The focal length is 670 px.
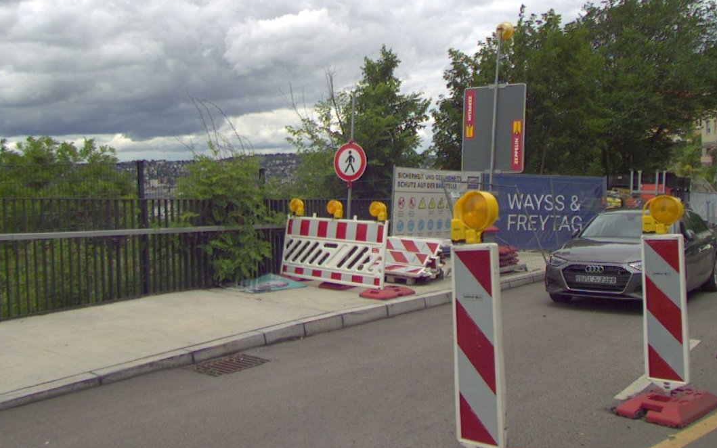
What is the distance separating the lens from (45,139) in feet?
85.9

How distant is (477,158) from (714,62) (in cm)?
2814

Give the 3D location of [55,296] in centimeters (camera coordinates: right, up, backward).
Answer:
(-387, -89, -831)

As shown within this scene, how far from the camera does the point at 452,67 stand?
2454 cm

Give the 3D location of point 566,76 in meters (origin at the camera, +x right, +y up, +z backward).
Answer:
(7.14, 4.93, -23.81)

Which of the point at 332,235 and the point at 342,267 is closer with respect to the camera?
the point at 332,235

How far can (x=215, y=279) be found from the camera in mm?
10107

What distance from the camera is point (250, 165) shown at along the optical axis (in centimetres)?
1054

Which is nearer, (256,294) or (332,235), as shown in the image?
(256,294)

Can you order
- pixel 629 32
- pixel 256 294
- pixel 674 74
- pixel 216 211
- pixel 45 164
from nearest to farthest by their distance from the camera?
pixel 256 294 → pixel 216 211 → pixel 45 164 → pixel 674 74 → pixel 629 32

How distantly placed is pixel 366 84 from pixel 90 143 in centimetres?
1642

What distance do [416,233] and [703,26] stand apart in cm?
2817

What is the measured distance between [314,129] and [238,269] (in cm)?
777

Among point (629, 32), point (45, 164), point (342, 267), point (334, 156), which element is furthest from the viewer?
point (629, 32)

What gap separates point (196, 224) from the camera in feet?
32.6

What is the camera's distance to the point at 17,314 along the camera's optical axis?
8.24 meters

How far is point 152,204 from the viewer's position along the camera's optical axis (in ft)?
31.6

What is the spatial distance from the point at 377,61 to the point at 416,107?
1974 mm

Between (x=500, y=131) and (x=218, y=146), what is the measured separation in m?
5.53

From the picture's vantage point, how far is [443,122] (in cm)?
2425

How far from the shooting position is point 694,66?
117 feet

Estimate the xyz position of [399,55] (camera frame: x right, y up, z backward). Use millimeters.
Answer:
(1046, 4224, -17527)

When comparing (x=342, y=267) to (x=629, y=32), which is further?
(x=629, y=32)
